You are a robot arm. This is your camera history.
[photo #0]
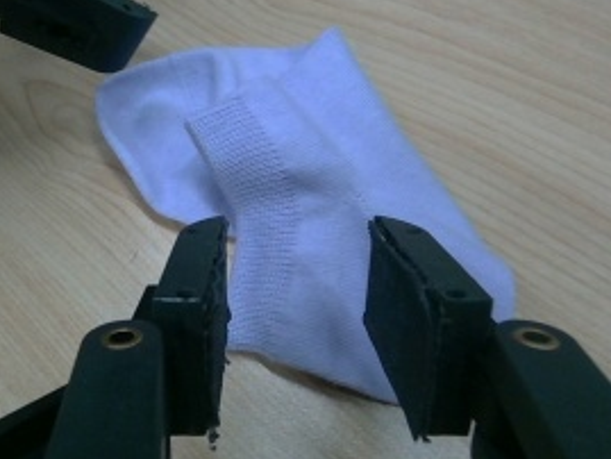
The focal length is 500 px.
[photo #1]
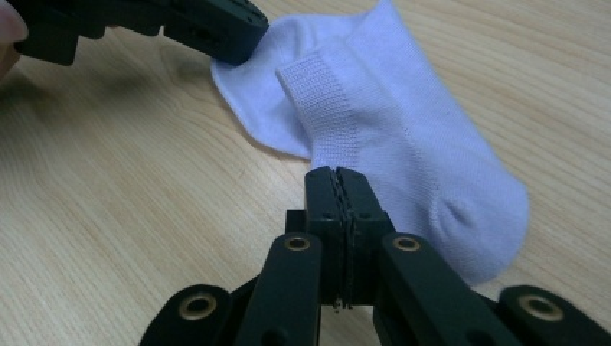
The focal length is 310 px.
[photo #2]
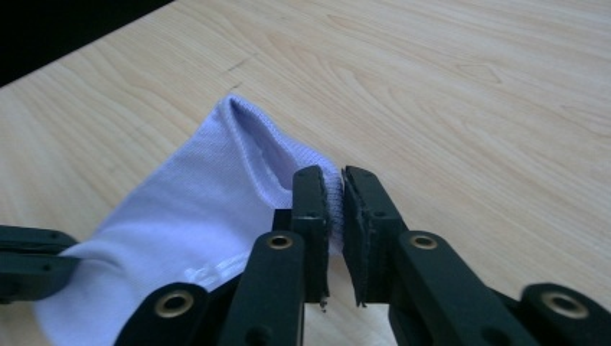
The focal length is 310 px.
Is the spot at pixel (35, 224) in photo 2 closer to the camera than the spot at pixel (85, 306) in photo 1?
no
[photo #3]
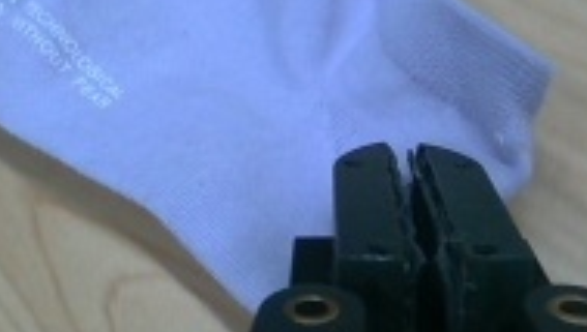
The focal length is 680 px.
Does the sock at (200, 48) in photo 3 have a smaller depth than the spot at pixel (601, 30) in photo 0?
yes
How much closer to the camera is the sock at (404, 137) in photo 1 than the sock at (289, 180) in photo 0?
0.8 inches
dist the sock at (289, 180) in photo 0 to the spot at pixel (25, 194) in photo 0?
about 3.4 inches
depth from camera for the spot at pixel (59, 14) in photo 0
about 5.4 inches
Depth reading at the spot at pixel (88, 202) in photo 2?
about 7.2 inches
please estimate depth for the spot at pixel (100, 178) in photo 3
about 5.0 inches
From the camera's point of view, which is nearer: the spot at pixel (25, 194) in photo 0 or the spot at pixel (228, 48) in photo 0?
the spot at pixel (25, 194) in photo 0
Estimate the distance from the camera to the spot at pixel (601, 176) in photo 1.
about 4.5 inches
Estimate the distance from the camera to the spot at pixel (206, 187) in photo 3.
about 4.5 inches
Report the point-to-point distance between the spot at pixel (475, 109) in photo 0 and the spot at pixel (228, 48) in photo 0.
about 3.5 inches
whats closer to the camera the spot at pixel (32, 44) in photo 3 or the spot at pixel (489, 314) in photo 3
the spot at pixel (489, 314) in photo 3
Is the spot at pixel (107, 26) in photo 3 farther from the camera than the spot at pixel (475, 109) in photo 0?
no
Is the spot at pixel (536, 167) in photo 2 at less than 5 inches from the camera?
no
